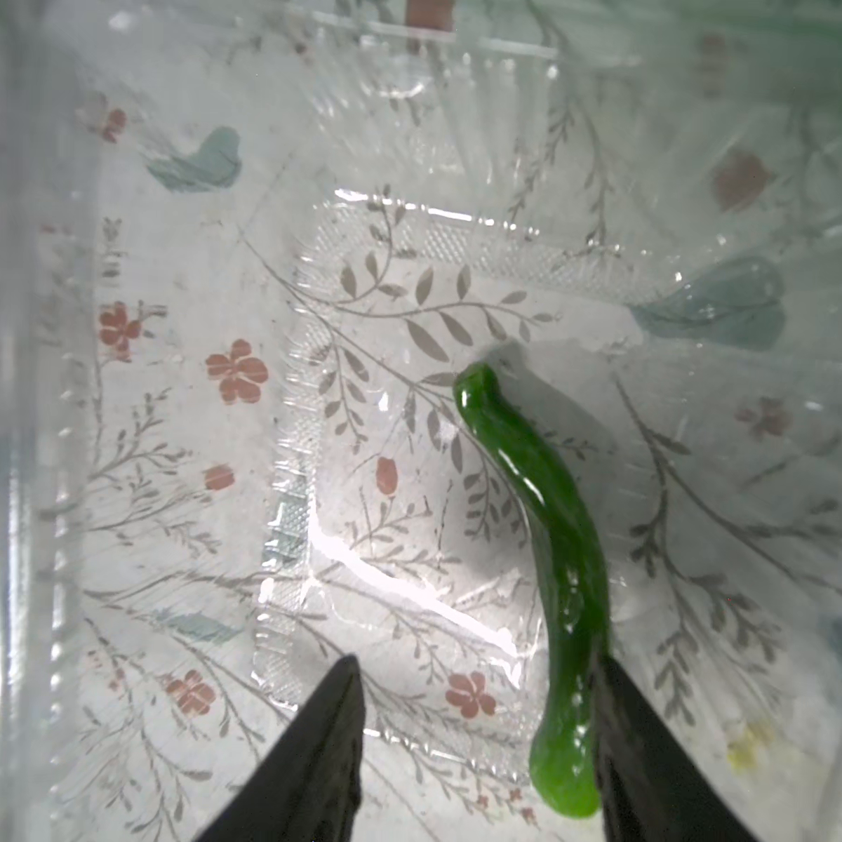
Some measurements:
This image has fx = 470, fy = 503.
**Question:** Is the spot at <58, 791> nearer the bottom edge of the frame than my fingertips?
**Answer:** Yes.

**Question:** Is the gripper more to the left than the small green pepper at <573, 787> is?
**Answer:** Yes.

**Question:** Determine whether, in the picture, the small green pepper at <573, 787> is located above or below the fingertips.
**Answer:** Below.

